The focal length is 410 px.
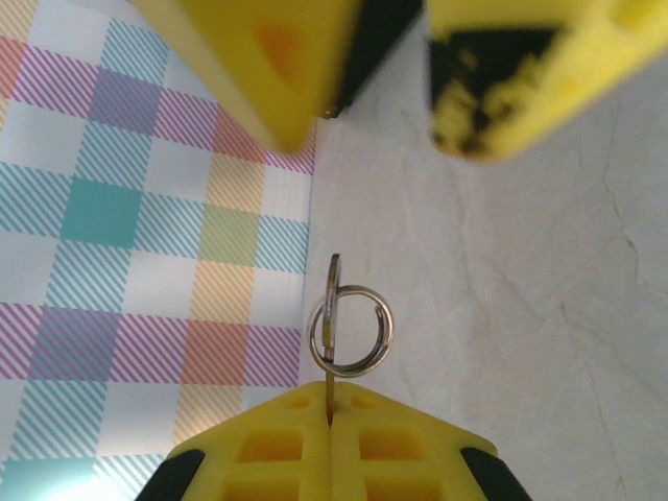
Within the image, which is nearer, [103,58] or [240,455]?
[240,455]

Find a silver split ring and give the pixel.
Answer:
(355, 332)

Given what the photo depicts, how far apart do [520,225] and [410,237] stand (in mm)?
131

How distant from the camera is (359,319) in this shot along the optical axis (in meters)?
0.480

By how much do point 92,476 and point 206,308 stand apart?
24.2cm

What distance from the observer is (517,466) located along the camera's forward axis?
26.9 centimetres

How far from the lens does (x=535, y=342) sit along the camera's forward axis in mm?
272

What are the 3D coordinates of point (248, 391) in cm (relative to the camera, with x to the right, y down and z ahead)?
(-11.4, 20.3, 59.1)

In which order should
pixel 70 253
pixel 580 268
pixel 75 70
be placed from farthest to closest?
pixel 75 70, pixel 70 253, pixel 580 268

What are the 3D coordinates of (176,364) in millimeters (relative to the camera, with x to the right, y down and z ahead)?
(-207, 155, 559)

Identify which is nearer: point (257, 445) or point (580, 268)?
point (257, 445)

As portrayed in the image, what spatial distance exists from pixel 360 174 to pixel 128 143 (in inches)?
13.47

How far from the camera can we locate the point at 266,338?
0.618m

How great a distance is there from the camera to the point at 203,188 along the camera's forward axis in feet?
2.057

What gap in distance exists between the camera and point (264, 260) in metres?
0.645

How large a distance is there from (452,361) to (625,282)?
147 millimetres

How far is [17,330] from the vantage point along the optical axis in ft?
1.605

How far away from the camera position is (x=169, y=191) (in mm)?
605
